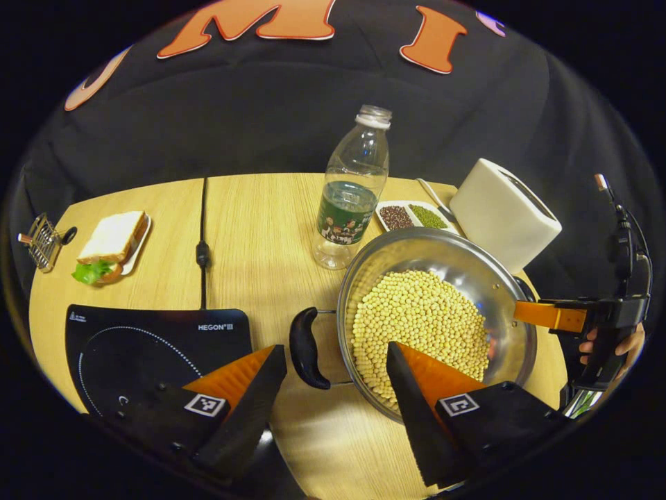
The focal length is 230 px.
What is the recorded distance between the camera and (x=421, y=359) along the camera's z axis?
0.375 ft

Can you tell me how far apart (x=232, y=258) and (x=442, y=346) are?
294mm

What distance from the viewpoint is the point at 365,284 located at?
248 millimetres

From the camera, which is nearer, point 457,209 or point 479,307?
point 479,307

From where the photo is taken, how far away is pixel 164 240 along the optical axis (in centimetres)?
26.3

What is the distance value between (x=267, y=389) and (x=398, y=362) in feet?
0.262

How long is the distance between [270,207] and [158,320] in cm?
25.4

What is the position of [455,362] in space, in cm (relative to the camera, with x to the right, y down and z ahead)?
(14.9, 15.5, 20.6)

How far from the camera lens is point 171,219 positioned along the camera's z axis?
0.292 m

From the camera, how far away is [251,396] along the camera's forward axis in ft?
0.260

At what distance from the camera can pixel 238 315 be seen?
191mm

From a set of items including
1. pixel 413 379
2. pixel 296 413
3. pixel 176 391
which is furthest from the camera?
pixel 296 413

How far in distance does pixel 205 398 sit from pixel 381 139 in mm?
229

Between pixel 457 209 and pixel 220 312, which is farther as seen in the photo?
pixel 457 209

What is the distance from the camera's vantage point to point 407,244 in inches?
10.21

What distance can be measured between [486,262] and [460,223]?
0.184 m

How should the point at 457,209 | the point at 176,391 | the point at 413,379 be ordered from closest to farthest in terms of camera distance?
the point at 176,391 → the point at 413,379 → the point at 457,209

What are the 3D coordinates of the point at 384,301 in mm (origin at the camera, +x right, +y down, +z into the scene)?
(62, 69, 253)

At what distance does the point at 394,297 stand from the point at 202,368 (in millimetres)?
227

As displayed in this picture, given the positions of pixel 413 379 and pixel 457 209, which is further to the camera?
pixel 457 209

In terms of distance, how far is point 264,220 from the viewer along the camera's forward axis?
32.5 centimetres

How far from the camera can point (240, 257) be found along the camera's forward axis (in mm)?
274

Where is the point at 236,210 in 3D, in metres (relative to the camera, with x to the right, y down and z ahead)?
(-0.155, -0.073, 0.330)
